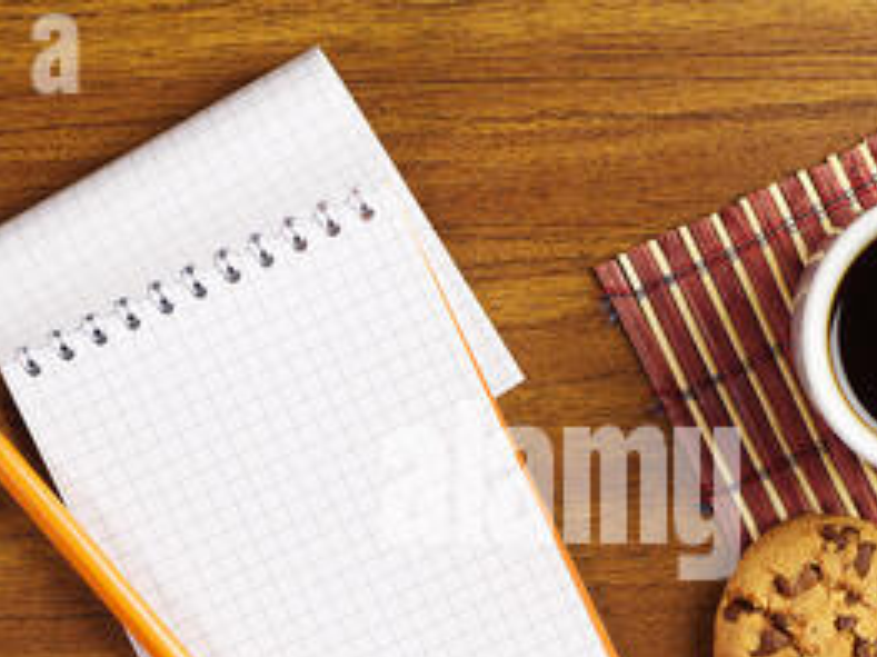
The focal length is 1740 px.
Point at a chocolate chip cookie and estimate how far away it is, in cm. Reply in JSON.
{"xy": [838, 638], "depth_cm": 42.3}
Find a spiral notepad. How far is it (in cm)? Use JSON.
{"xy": [305, 475], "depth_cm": 42.6}
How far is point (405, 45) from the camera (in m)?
0.425
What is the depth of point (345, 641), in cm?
42.8
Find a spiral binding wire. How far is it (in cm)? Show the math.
Position in the image: (198, 281)
Edges: (21, 365), (365, 201)
Span in pixels = sqrt((365 - 21)**2 + (365 - 201)**2) = 381 px
True span ~ 9.2 cm
Distance from the camera = focal length * true span / span in pixels = 1740 * 9.2 / 381 = 42.0 cm
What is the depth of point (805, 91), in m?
0.426
